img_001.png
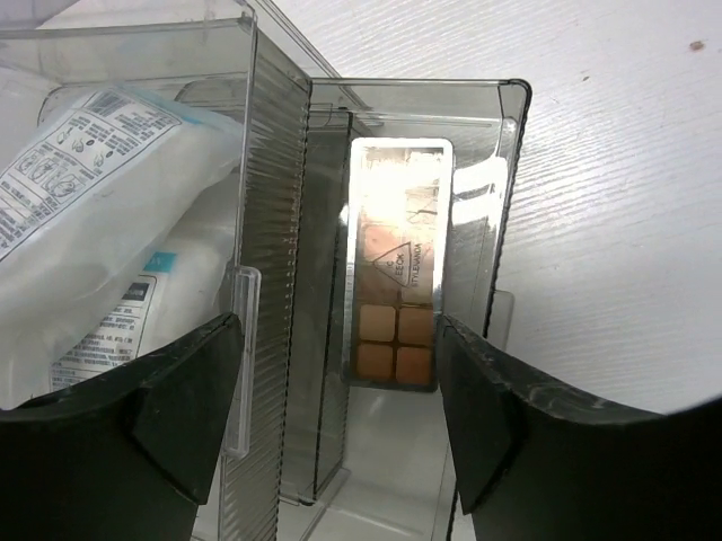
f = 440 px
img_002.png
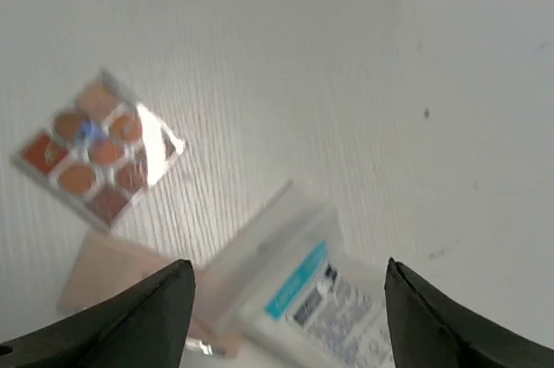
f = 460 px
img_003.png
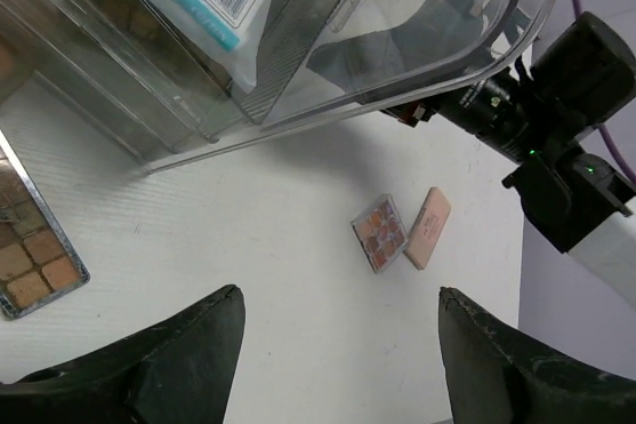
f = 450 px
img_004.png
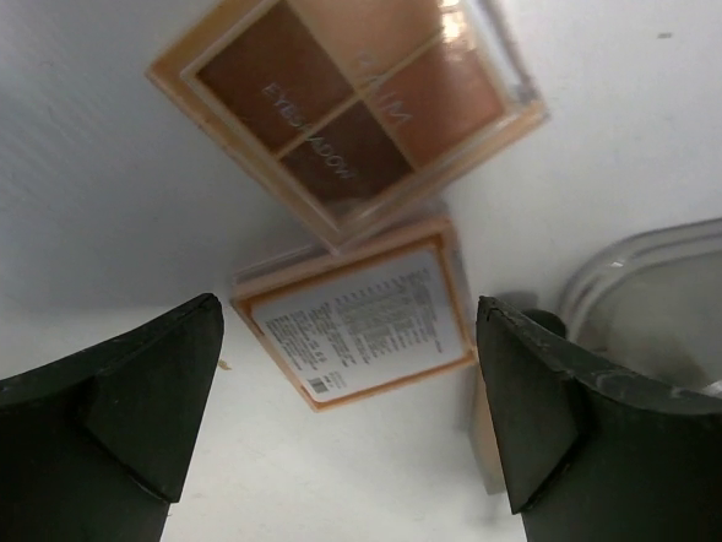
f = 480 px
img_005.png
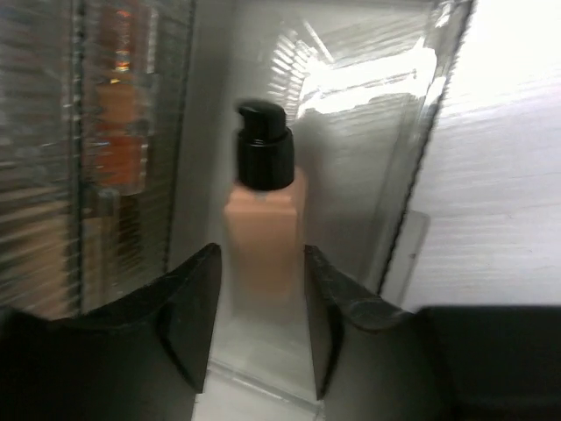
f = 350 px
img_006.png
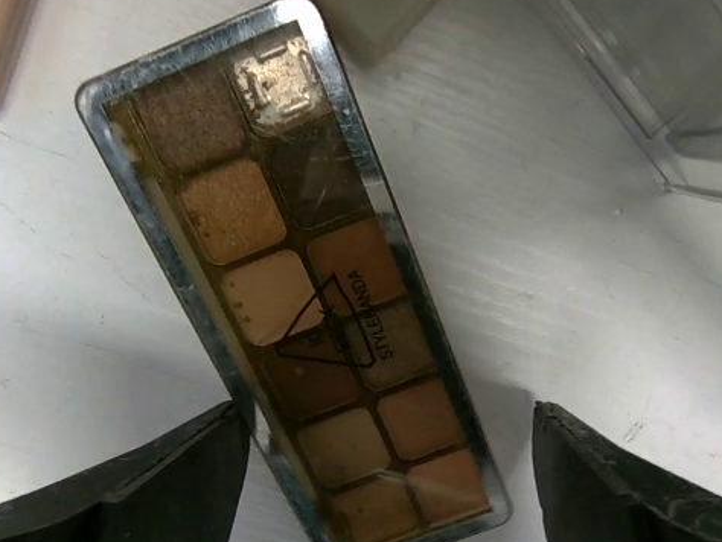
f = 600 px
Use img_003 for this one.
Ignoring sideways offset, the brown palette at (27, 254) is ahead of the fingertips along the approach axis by 9.6 centimetres.
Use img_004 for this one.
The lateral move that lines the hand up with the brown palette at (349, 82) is 0.2 centimetres to the right.
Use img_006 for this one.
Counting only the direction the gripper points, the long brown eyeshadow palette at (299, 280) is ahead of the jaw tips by 1.1 centimetres.
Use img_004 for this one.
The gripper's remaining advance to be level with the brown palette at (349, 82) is 1.8 centimetres.
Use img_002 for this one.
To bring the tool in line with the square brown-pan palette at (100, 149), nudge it left.
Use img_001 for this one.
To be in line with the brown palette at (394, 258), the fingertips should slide 2.6 centimetres to the right.
